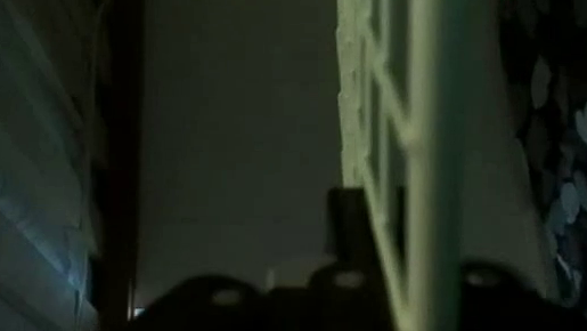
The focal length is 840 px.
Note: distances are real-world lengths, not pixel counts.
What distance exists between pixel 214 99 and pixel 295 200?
0.246m

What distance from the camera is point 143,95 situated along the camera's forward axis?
1474mm

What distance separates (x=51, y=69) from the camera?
1.062 meters

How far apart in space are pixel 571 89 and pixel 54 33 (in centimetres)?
68.6

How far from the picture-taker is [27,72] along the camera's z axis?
3.157 feet

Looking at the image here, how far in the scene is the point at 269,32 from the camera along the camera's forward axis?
157.7 centimetres

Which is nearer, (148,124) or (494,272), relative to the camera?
(494,272)

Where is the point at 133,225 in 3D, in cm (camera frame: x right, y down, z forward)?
(-25.4, 9.5, 131.2)

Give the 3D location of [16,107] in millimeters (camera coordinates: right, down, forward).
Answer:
(-310, -64, 910)

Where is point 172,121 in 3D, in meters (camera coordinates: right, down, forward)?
(-0.212, -0.077, 1.446)

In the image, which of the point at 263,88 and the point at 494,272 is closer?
the point at 494,272

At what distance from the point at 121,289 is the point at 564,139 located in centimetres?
66.9

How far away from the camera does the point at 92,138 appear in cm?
127.2

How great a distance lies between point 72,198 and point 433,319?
1.072 m

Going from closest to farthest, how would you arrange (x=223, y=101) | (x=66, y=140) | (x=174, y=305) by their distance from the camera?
(x=174, y=305)
(x=66, y=140)
(x=223, y=101)

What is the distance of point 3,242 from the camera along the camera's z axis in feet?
2.800

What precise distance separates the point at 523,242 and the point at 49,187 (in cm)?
70.4

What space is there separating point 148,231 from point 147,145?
0.167 m

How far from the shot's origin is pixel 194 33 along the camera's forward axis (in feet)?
5.119

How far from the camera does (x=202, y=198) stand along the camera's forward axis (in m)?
1.363

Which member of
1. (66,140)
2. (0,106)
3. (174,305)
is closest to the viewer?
(174,305)

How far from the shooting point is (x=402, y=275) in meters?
0.121

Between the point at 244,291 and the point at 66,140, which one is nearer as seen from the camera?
the point at 244,291
